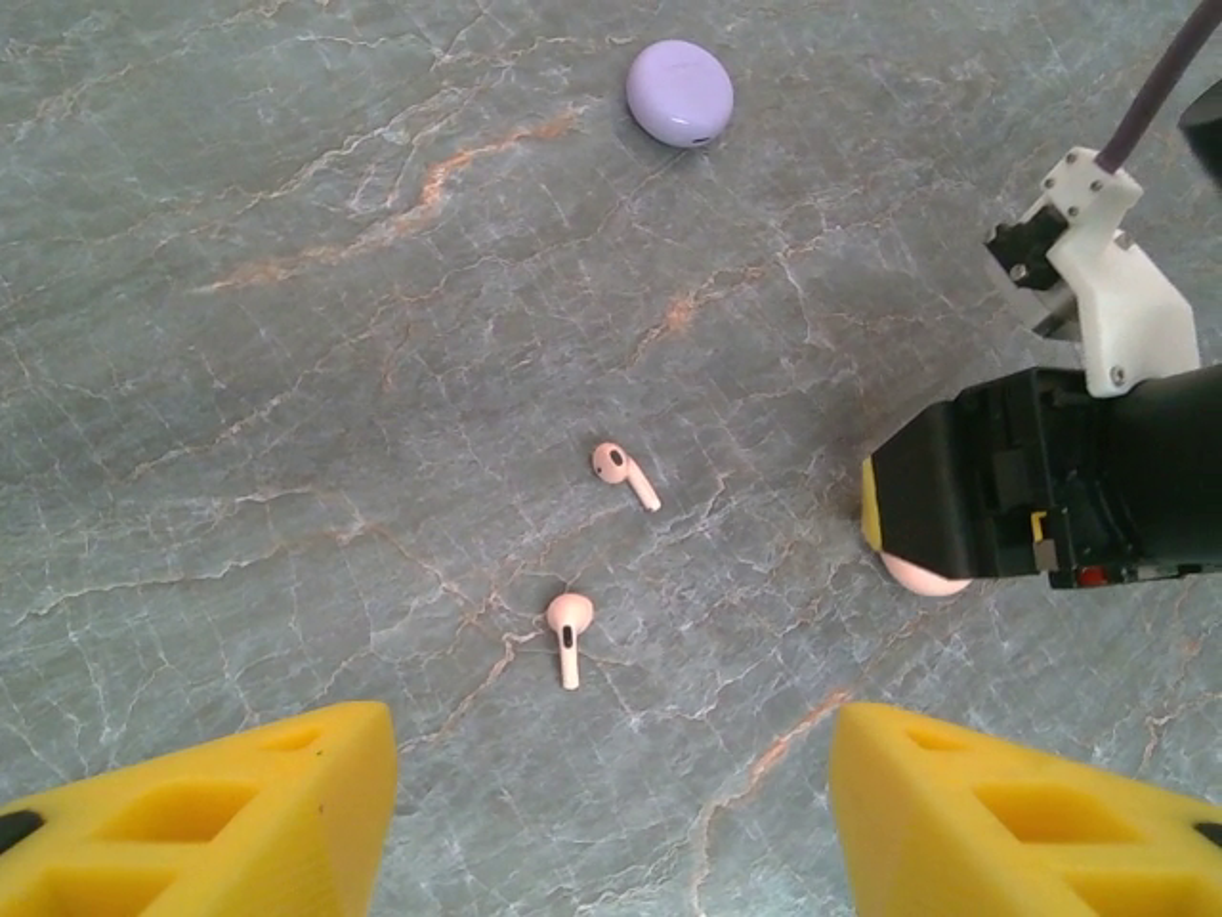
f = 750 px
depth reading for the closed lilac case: 13.0 inches.
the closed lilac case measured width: 2.0 inches.
